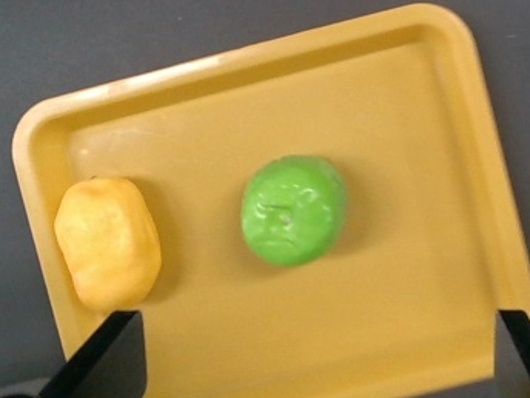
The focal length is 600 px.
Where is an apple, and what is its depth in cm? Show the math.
Position in the image: (293, 207)
Endpoints: (293, 156), (293, 266)
Apparent size = 266 - 156 = 110 px
Physical size: about 6.9 cm
Depth = focal length * physical size / apparent size = 600 * 6.9 / 110 = 37.6 cm
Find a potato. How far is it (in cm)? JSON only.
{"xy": [107, 241], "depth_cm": 37.6}
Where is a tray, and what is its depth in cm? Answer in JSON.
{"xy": [375, 333], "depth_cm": 43.7}
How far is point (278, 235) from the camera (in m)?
0.37
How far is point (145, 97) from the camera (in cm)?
41.8
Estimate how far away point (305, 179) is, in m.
0.37
